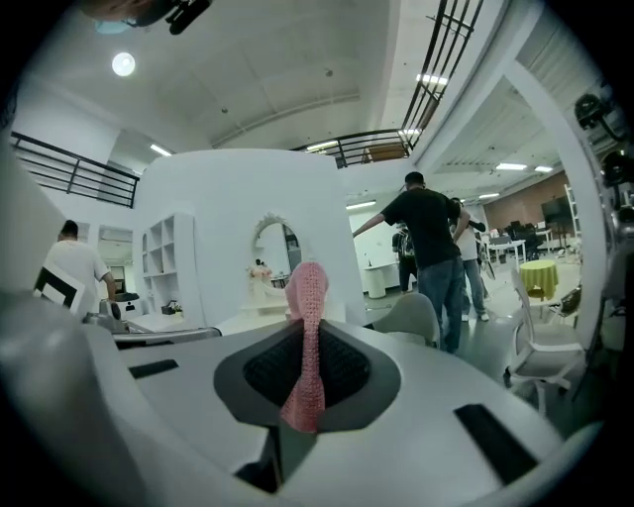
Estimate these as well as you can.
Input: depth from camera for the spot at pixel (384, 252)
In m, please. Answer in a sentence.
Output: From where the picture was taken, the spot at pixel (384, 252) is about 3.53 m away.
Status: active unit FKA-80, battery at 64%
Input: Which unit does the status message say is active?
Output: FKA-80
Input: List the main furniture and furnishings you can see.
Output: White shelves, ornate mirror, chairs, tables, yellow-green tablecloth
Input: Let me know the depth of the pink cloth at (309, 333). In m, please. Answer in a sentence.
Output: The pink cloth at (309, 333) sits 0.10 m from the camera.
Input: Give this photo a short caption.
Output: Pink cloth in a busy white workspace
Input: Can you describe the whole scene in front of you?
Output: You are in a bright, mostly white indoor space with a high ceiling and dark railings above. A pink textured cloth lies over a dark object in front of you, and an ornate white mirror stands behind it. Several people are standing around, and there are chairs and tables on the right.
